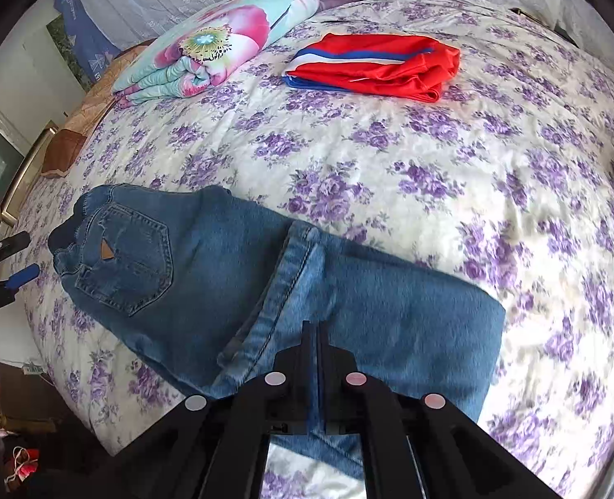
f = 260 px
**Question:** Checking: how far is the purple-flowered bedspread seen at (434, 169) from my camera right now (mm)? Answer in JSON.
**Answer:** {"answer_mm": 208}

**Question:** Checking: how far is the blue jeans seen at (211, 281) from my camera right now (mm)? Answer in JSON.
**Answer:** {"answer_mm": 194}

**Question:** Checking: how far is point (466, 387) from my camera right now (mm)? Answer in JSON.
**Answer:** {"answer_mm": 104}

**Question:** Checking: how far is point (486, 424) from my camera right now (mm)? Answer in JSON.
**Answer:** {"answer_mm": 116}

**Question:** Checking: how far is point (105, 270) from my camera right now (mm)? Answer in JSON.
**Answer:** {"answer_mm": 211}

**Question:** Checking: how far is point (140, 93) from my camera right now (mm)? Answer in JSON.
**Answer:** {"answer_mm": 402}

